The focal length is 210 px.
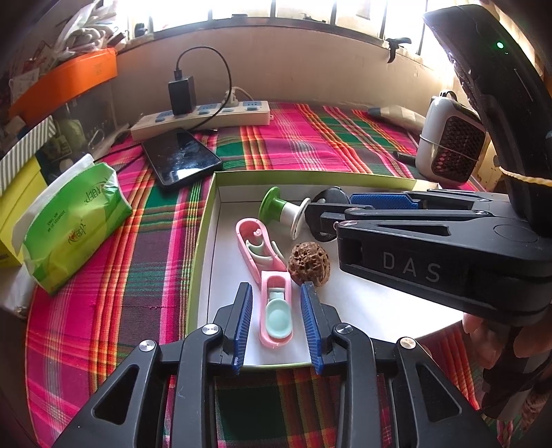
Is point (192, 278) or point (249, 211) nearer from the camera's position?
point (192, 278)

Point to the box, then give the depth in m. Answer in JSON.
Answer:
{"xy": [204, 234], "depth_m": 0.135}

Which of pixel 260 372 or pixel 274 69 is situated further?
pixel 274 69

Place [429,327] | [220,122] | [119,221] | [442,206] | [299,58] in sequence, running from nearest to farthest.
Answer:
[442,206] < [429,327] < [119,221] < [220,122] < [299,58]

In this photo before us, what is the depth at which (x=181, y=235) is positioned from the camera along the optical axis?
0.561 feet

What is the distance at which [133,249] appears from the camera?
0.158 metres

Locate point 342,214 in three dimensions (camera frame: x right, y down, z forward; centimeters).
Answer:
(3.7, -1.1, 11.3)

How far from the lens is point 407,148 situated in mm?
324

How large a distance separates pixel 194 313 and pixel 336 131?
13.99 inches

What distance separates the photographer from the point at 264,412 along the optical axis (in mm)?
92

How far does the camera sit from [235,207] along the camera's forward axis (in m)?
0.191

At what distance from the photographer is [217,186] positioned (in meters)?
0.179

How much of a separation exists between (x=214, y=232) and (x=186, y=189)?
0.259ft

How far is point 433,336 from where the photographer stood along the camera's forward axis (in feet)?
0.391

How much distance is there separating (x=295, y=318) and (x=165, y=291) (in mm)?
96

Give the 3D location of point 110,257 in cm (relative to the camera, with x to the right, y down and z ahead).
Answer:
(-15.1, 2.1, 15.1)

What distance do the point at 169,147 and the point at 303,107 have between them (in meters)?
0.302

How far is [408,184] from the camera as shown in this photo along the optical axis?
0.187m
